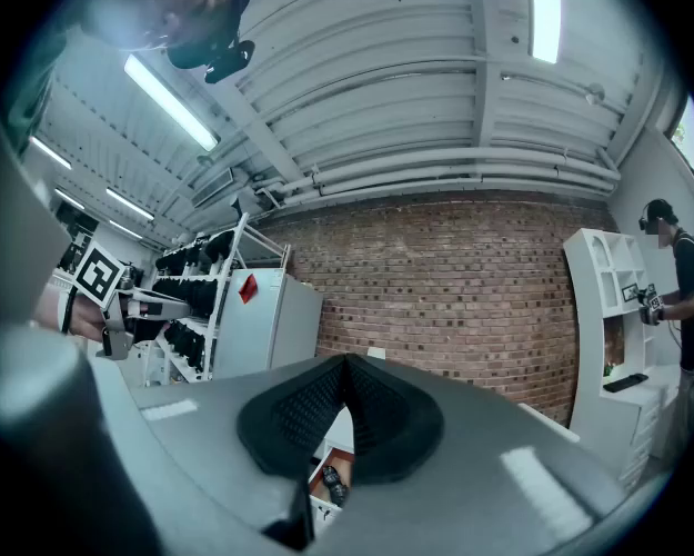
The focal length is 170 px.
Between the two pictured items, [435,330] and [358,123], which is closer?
[435,330]

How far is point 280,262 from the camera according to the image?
1.674 meters

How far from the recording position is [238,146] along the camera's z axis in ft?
4.412

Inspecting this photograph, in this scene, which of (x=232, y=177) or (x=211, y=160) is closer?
(x=211, y=160)

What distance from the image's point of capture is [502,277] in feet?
3.207

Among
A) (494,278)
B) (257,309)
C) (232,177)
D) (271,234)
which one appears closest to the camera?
(257,309)

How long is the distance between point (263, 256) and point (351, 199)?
1.139 metres

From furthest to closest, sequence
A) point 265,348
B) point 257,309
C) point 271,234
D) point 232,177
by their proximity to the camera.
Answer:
point 271,234
point 232,177
point 257,309
point 265,348

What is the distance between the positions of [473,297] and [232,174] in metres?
2.574

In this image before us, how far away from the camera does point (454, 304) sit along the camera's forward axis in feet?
3.507

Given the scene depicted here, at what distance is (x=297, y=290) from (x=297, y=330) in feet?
0.867

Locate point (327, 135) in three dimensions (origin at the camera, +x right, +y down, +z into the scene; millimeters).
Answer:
(-189, -1351, 1288)

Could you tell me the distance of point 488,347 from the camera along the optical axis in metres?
0.899

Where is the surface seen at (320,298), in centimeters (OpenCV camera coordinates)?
(-21.7, 16.7, 134.8)

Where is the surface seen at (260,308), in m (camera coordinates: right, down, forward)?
(-0.493, 0.177, 0.890)

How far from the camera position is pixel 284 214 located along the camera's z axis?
6.668 ft

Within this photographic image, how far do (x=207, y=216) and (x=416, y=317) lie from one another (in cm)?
321.8

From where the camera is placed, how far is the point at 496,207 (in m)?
1.111

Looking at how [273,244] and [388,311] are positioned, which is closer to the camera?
[388,311]

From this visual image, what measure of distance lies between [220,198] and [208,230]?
4.109 feet

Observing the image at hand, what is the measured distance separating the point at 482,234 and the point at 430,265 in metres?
0.526

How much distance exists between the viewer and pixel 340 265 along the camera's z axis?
1495mm

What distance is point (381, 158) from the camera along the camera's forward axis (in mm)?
1160
